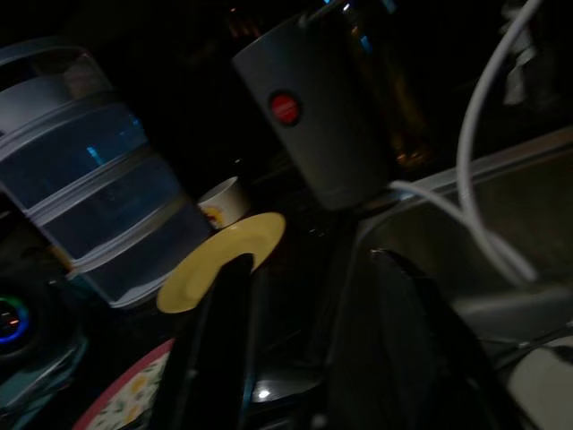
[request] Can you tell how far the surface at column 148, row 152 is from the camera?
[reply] Estimated at 24.0in.
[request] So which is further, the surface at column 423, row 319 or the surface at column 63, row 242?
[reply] The surface at column 63, row 242, I'd say.
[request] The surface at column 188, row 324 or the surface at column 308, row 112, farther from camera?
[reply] The surface at column 308, row 112 is further away.
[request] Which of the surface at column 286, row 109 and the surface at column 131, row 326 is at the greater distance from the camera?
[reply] It's the surface at column 131, row 326.
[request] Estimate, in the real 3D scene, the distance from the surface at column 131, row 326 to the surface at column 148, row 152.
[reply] Looks like 11.1in.
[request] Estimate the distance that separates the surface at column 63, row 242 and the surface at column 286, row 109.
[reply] Close to 16.8in.
